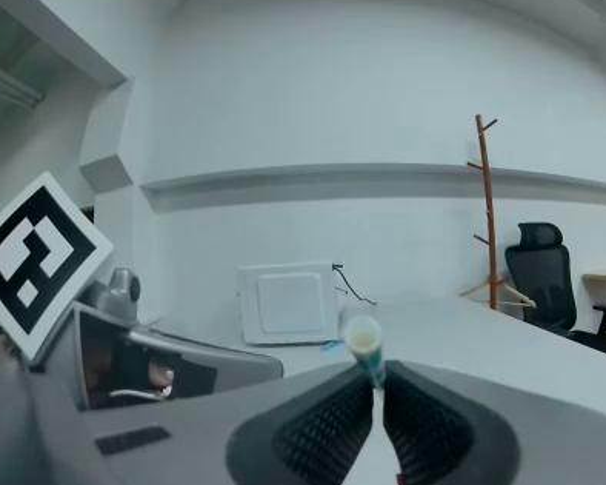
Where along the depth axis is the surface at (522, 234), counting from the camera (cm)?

Around 93.6 centimeters.

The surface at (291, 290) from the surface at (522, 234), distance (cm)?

Around 129.5 centimeters.

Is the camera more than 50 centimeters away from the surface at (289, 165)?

Yes.

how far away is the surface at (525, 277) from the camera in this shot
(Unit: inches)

Around 35.3 inches.

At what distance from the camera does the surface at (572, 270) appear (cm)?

Around 97.2 centimeters.

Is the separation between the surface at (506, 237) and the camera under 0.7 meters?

No.

